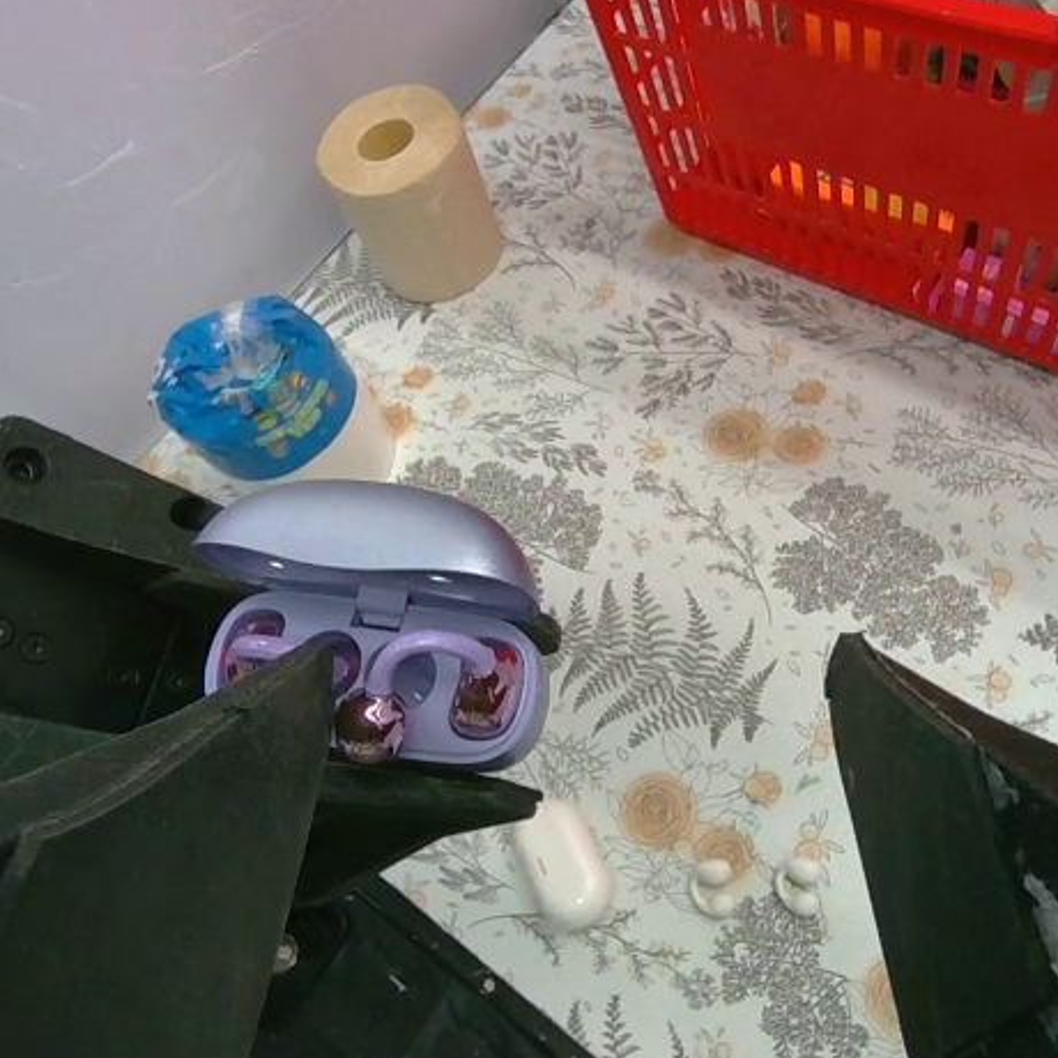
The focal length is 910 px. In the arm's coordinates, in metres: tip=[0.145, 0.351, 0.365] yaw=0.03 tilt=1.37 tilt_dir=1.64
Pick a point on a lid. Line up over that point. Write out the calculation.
Lid: pixel (316, 534)
Going straight down, the gripper lands at: (746, 914)
Gap right in the picture ≈ -0.041 m
Gap up in the picture ≈ 0.020 m
Picture right, in the arm's axes = (cos(yaw), sin(yaw)) = (cos(0.03), sin(0.03)) = (1.000, 0.030)
Picture up, in the arm's axes = (-sin(yaw), cos(yaw)) = (-0.030, 1.000)
Move = gap right × picture right + gap up × picture up = -0.041 × (1.000, 0.030) + 0.020 × (-0.030, 1.000) = (-0.042, 0.019) m
Goal = tip + move = (0.145, 0.351) + (-0.042, 0.019) = (0.103, 0.370) m
Length of the move = √((-0.042)² + 0.019²) = 0.046 m
Lined up already (within 0.02 m)? 0.046 ≥ 0.02, so no
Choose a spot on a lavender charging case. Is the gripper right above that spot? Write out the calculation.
Lavender charging case: pixel (371, 562)
Going straight down, the gripper lands at: (746, 914)
Gap right in the picture ≈ -0.032 m
Gap up in the picture ≈ 0.015 m
Picture right, in the arm's axes = (cos(yaw), sin(yaw)) = (cos(0.03), sin(0.03)) = (1.000, 0.030)
Picture up, in the arm's axes = (-sin(yaw), cos(yaw)) = (-0.030, 1.000)
Move = gap right × picture right + gap up × picture up = -0.032 × (1.000, 0.030) + 0.015 × (-0.030, 1.000) = (-0.032, 0.014) m
Goal = tip + move = (0.145, 0.351) + (-0.032, 0.014) = (0.113, 0.365) m
Length of the move = √((-0.032)² + 0.014²) = 0.035 m
Lined up (within 0.02 m)? 0.035 ≥ 0.02, so no
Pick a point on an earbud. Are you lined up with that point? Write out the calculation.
Earbud: pixel (714, 872)
Going straight down, the gripper lands at: (746, 914)
Gap right in the picture ≈ -0.014 m
Gap up in the picture ≈ 0.019 m
Picture right, in the arm's axes = (cos(yaw), sin(yaw)) = (cos(0.03), sin(0.03)) = (1.000, 0.030)
Picture up, in the arm's axes = (-sin(yaw), cos(yaw)) = (-0.030, 1.000)
Move = gap right × picture right + gap up × picture up = -0.014 × (1.000, 0.030) + 0.019 × (-0.030, 1.000) = (-0.015, 0.019) m
Goal = tip + move = (0.145, 0.351) + (-0.015, 0.019) = (0.130, 0.370) m
Length of the move = √((-0.015)² + 0.019²) = 0.024 m
Lined up (within 0.02 m)? 0.024 ≥ 0.02, so no
